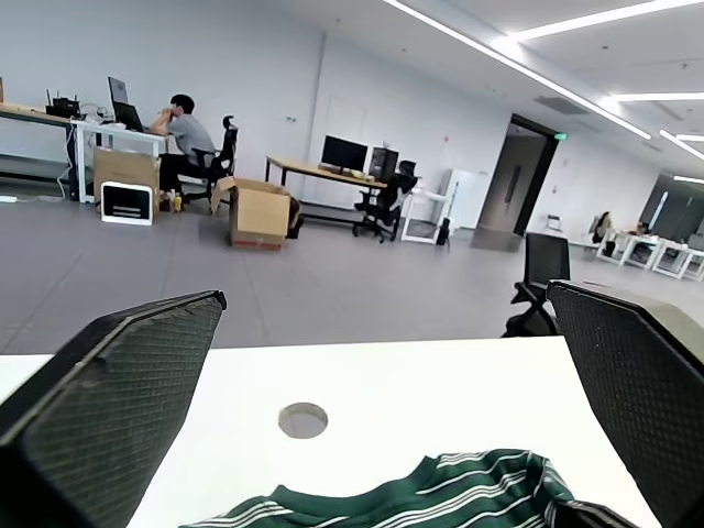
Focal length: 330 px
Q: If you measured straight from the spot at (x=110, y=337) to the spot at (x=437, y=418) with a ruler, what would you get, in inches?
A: 17.6 inches
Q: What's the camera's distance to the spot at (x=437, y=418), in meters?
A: 0.445 meters
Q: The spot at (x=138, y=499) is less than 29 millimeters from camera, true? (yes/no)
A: no
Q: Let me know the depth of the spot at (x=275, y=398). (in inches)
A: 16.2 inches
